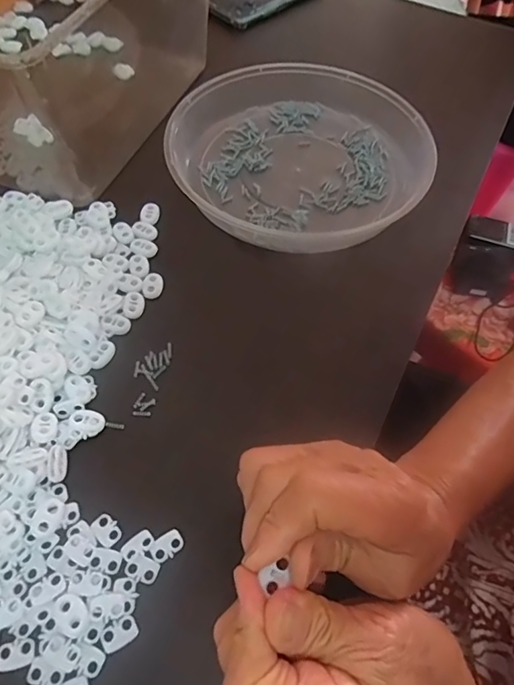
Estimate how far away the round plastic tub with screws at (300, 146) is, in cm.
43.9
